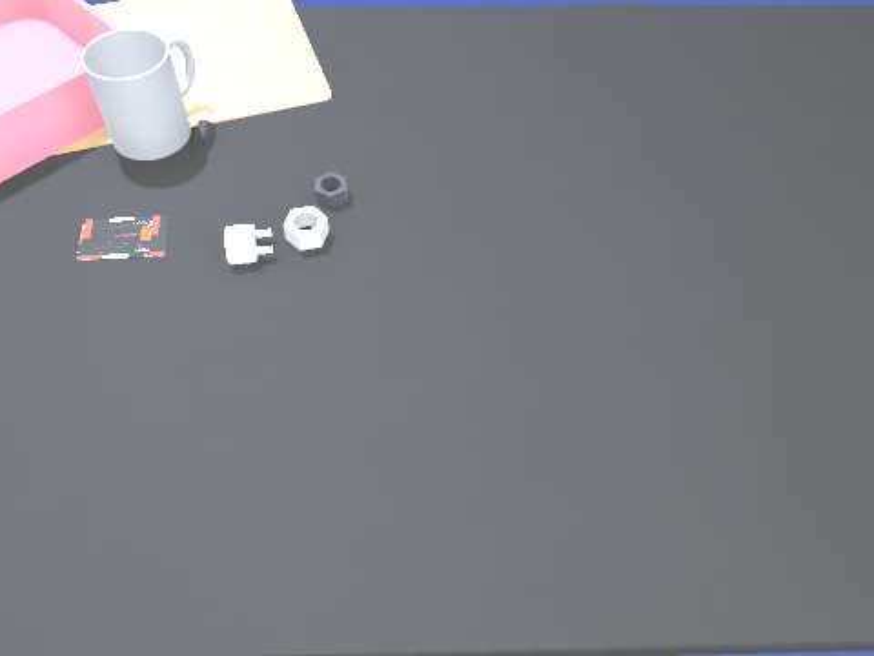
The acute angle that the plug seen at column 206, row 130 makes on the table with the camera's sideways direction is 90 deg.
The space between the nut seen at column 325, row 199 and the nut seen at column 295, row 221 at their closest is 2.2 cm.
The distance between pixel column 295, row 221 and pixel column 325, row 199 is 4.4 cm.
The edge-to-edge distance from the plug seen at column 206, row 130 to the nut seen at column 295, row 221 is 15.2 cm.
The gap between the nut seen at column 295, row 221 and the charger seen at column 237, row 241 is 1.3 cm.
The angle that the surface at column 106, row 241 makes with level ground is 0 deg.
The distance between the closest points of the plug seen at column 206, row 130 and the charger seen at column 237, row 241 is 13.7 cm.
